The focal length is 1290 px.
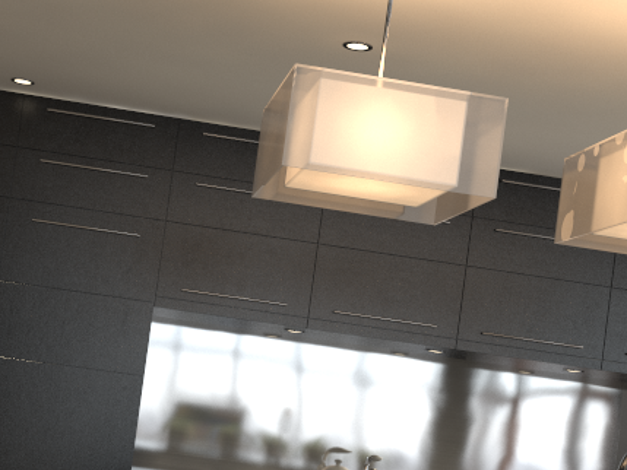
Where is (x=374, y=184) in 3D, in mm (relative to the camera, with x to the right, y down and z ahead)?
(159, -130, 3443)

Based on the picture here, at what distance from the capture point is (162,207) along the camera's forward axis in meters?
5.93

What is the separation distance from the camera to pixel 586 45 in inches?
168

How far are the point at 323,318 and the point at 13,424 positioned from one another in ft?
4.93

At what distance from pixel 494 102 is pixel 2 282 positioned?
3.13 metres

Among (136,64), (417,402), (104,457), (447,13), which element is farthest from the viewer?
(417,402)

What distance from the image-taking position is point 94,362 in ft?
19.0

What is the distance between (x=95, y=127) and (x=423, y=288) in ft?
5.56

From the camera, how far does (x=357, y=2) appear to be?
161 inches

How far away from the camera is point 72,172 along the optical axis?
5.87 m

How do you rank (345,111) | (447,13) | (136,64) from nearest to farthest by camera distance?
1. (345,111)
2. (447,13)
3. (136,64)

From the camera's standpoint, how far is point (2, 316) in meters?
5.74

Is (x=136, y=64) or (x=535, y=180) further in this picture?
(x=535, y=180)

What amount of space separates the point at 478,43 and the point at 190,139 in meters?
1.97

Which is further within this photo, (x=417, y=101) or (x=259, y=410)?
(x=259, y=410)

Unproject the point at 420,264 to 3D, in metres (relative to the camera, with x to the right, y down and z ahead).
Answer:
(0.50, 0.14, 6.12)

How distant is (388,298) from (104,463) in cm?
152

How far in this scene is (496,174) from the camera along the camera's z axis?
3275 mm

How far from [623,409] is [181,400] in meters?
2.36

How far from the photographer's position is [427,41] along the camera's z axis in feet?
14.5

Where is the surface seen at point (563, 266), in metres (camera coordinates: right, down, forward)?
(1.18, 0.16, 6.25)

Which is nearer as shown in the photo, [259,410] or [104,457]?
[104,457]

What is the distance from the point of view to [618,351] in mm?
6250
